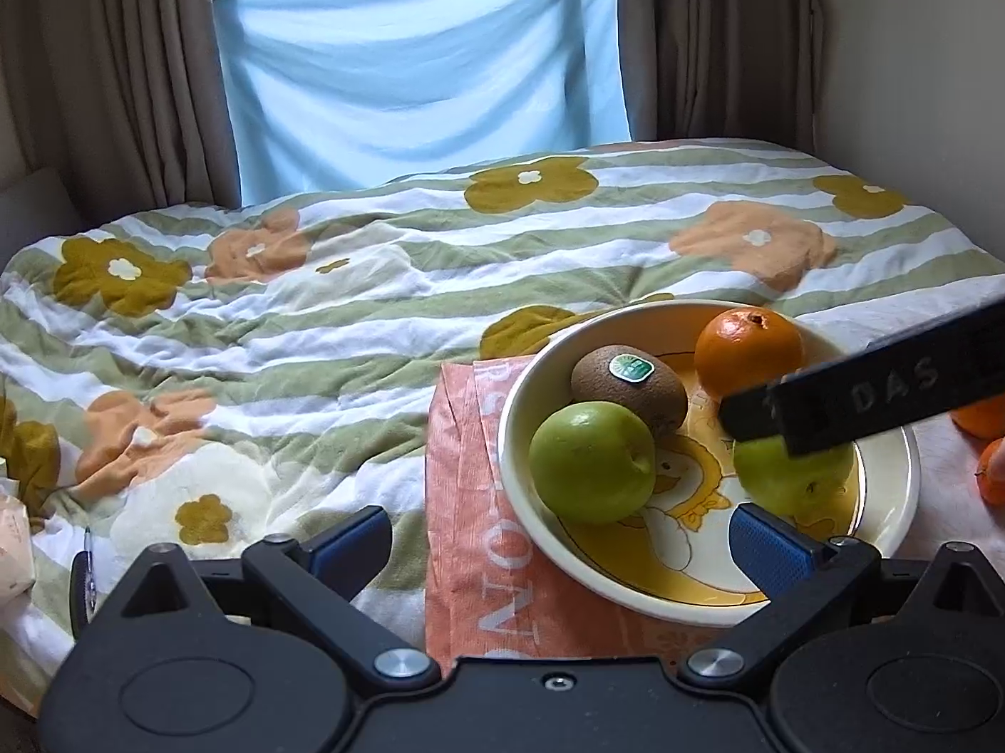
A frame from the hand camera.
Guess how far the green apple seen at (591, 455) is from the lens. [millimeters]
around 205 mm
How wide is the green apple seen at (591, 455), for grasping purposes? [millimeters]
around 52 mm
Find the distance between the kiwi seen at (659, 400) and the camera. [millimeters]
around 246 mm
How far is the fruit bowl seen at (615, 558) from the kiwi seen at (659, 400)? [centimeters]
around 7.6 cm
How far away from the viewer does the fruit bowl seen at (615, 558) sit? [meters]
around 0.216 m
